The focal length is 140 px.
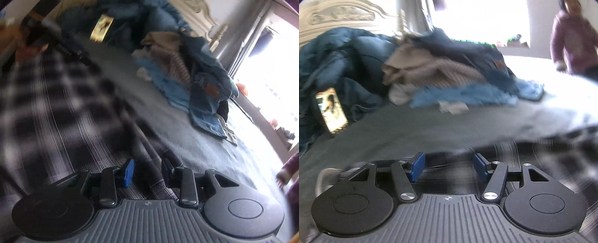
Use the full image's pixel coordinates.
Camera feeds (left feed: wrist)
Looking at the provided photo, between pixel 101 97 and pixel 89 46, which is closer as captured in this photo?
pixel 101 97

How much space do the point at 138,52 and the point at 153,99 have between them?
1.214ft

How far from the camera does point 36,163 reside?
10.7cm

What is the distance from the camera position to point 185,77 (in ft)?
1.54

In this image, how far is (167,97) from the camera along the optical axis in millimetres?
400

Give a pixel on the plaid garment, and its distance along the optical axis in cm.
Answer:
[56, 97], 18.3 cm

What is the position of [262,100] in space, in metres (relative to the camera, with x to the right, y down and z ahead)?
(2.006, -0.482, 1.840)

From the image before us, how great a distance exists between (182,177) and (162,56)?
0.54 meters

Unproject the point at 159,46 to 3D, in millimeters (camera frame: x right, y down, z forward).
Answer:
(47, -356, 535)

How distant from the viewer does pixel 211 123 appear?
0.41 metres

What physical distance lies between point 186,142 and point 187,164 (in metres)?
0.06

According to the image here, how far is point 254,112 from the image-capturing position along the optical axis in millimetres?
1583

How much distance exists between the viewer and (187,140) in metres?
0.28

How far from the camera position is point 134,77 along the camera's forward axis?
15.34 inches

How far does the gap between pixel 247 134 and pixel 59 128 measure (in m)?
0.79

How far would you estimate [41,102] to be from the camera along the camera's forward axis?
160 mm

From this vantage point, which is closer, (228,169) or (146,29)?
(228,169)
